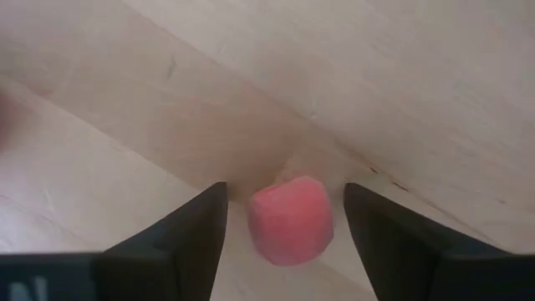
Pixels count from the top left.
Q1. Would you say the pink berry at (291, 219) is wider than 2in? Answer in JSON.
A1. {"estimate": false}

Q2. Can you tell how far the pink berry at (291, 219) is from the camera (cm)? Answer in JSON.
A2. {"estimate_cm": 11.6}

